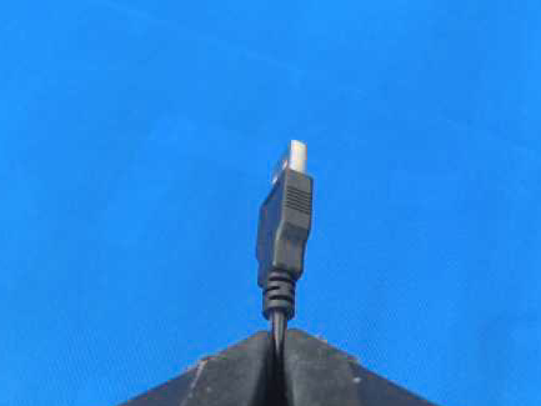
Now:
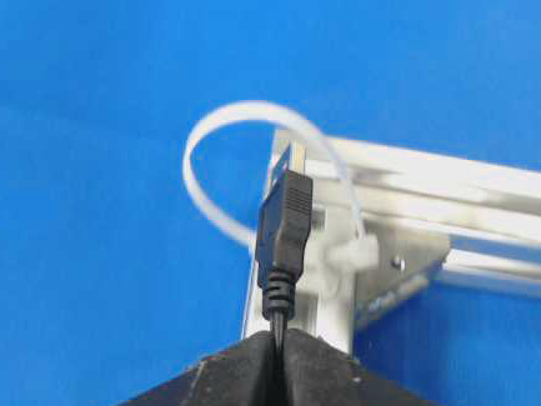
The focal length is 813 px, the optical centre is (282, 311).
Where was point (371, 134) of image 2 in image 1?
out of view
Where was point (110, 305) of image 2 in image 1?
[502, 271]
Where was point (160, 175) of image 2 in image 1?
[537, 174]
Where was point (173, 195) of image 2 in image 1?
out of view
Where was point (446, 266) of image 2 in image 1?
out of view
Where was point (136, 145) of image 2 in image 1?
[517, 147]
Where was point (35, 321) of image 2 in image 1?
[445, 274]
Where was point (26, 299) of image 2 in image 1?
[437, 256]
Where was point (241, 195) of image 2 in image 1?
out of view
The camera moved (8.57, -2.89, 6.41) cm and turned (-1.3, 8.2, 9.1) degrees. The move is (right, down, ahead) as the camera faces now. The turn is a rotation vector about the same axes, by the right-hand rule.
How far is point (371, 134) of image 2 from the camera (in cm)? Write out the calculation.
In image 1: out of view, so can't triangulate
Depth ≈ 29.4 cm
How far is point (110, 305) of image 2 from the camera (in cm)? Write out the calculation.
In image 1: (502, 271)
Lens distortion: small
Corrected for the turn = (502, 271) rotated by (1.3, -8.2, -9.1) degrees = (372, 229)
Shift in x = 372 - 110 = 262 px
Pixels from centre = 372 - 282 = 90 px
Depth = (focal length * move right - pixels from centre * move ahead) / shift = (813 * 8.57 - 90 * 6.41) / 262 = (6967.41 - 576.9) / 262 = 6390.51 / 262 = 24.4 cm
